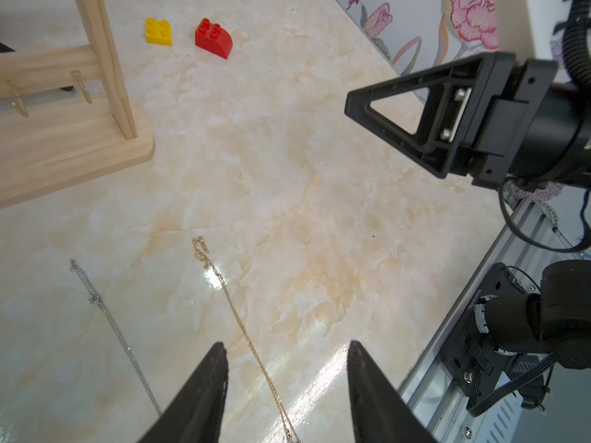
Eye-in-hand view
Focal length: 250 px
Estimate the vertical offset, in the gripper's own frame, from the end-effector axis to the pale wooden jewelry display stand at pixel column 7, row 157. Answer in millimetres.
Shift 31 mm up.

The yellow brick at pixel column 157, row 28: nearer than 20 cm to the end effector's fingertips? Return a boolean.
false

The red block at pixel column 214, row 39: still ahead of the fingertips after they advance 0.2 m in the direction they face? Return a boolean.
true

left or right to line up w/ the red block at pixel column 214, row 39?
It's left for the red block at pixel column 214, row 39.

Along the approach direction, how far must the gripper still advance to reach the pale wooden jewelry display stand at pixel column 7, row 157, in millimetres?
Looks like 159 mm.

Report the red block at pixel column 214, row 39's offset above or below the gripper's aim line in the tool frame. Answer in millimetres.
The up/down offset of the red block at pixel column 214, row 39 from the tool axis, in the gripper's frame, is 138 mm up.

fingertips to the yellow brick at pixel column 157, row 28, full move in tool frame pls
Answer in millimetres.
Move the gripper 178 mm left, 148 mm up and 347 mm forward.

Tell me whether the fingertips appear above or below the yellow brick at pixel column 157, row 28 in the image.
In the image, the fingertips are below the yellow brick at pixel column 157, row 28.

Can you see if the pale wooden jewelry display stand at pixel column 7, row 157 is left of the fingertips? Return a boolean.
true

